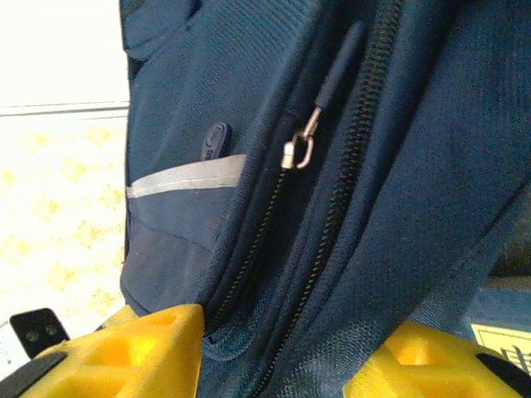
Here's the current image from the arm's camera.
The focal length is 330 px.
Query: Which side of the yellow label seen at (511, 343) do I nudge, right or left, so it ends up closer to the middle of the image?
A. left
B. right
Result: B. right
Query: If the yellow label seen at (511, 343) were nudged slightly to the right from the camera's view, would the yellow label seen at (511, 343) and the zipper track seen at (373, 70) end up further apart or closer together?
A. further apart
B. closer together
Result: A. further apart
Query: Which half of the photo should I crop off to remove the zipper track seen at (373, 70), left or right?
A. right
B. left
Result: A. right
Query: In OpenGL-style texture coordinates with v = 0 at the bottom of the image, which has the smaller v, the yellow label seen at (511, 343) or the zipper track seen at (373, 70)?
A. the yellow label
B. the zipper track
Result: A. the yellow label
